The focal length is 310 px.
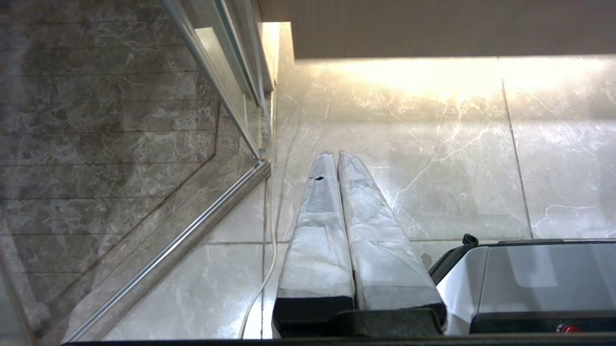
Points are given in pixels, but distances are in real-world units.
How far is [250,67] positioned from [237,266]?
37.9 cm

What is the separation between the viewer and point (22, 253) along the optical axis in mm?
619

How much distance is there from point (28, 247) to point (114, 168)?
22.0 cm

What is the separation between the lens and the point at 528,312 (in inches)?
15.82

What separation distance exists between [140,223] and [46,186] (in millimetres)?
220

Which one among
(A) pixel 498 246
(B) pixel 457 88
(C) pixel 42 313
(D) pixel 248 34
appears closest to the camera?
(A) pixel 498 246

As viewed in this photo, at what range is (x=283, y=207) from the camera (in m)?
0.66

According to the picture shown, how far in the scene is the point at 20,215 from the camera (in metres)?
0.64

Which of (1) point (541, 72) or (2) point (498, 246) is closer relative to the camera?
(2) point (498, 246)

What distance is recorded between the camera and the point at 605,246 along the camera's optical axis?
0.38 meters

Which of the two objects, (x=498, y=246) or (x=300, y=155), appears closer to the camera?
(x=498, y=246)

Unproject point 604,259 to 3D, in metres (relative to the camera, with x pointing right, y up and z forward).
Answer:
(0.403, -0.114, 0.418)

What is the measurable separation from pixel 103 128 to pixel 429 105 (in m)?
0.73

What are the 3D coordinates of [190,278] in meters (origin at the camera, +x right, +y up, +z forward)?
(-0.226, -0.204, 0.614)

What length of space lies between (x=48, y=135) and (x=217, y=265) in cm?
46.8

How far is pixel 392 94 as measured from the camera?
2.373ft

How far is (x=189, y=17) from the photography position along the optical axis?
28.5 cm

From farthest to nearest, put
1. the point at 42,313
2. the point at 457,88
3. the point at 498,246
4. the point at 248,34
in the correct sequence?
the point at 457,88 > the point at 42,313 > the point at 248,34 > the point at 498,246

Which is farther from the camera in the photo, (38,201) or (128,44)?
(128,44)

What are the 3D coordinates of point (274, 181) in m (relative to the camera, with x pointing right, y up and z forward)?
(-0.068, -0.014, 0.671)

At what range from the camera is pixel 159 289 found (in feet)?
2.00

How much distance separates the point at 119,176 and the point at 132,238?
134mm

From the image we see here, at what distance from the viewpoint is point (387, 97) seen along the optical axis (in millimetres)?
721
